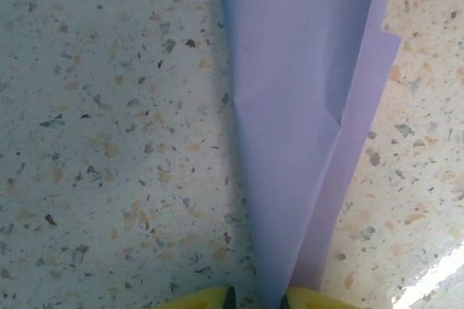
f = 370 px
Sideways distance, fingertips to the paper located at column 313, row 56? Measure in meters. right: 0.014
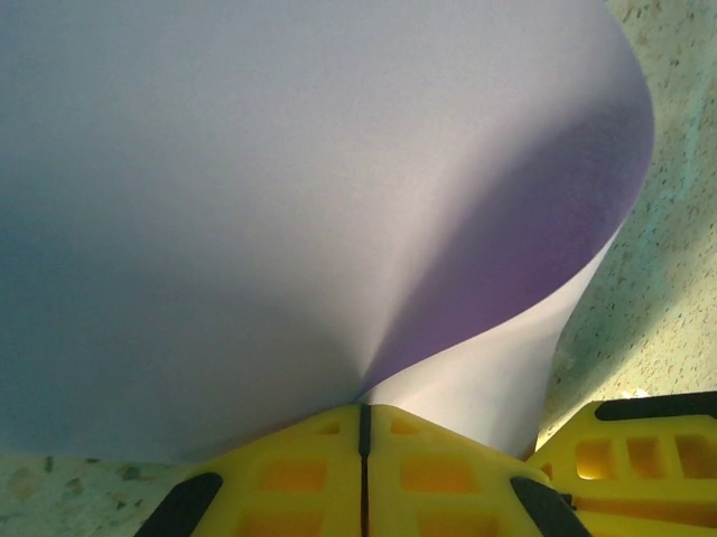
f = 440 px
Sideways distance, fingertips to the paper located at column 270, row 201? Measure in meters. left: 0.014
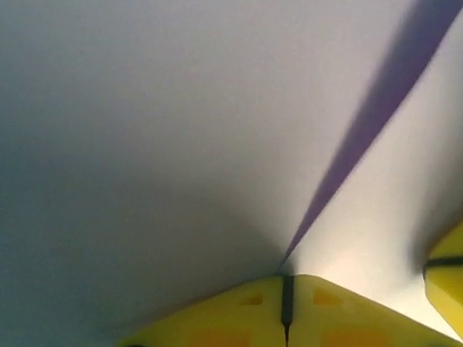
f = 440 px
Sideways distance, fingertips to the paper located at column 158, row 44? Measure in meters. left: 0.017
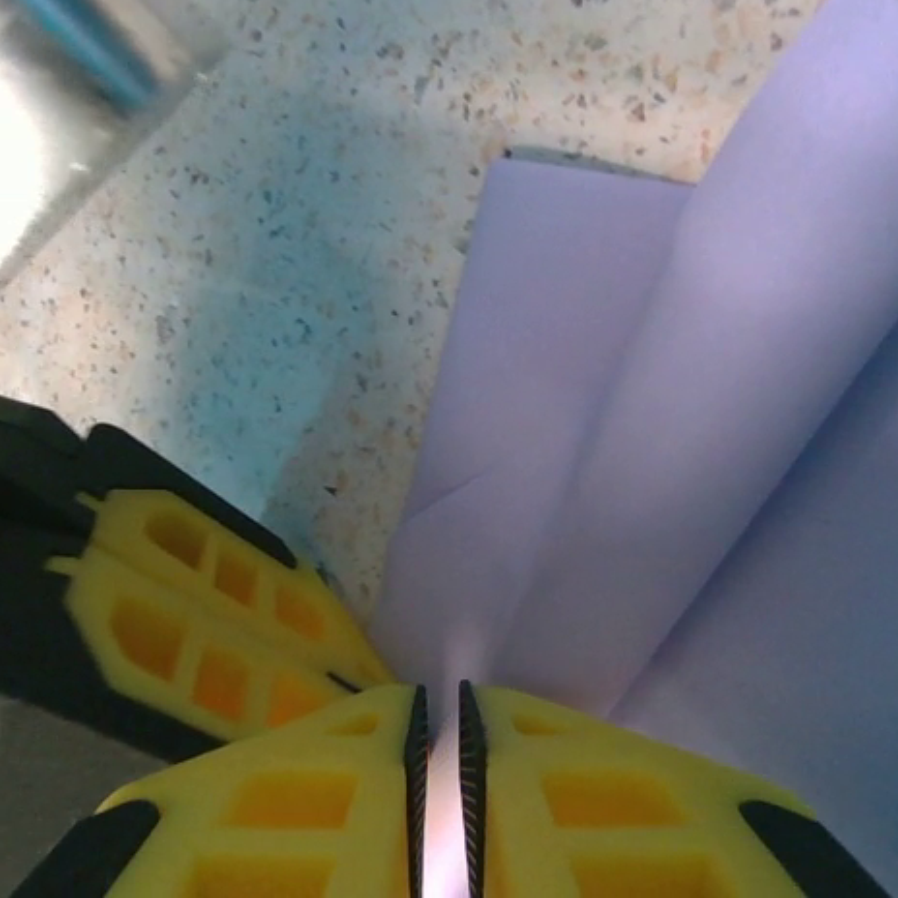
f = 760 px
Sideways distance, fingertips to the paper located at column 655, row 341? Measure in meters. right: 0.025
